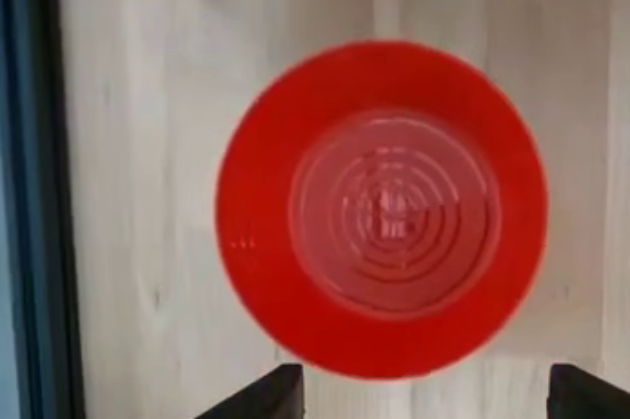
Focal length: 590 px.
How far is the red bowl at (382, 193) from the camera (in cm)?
23.3
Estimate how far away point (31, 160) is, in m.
0.276
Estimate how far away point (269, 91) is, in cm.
21.3
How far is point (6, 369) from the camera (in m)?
0.293
